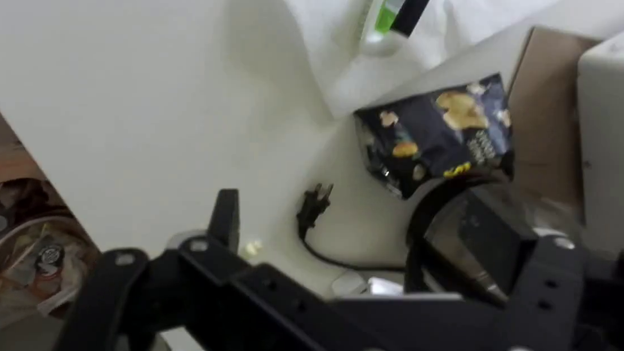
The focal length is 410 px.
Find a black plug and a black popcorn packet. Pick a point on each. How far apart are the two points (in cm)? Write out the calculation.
Black plug: pixel (316, 203), depth ≈ 46.2 cm
Black popcorn packet: pixel (433, 135), depth ≈ 43.2 cm
Gap across the image ≈ 14.1 cm
Depth gap = 46.2 - 43.2 = 3.0 cm
Distance = √(gap across the image² + depth gap²) = √(14.1² + 3.0²) = 14.4 cm
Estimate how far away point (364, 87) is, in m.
0.44
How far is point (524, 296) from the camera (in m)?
0.09
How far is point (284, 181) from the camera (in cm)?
47.1
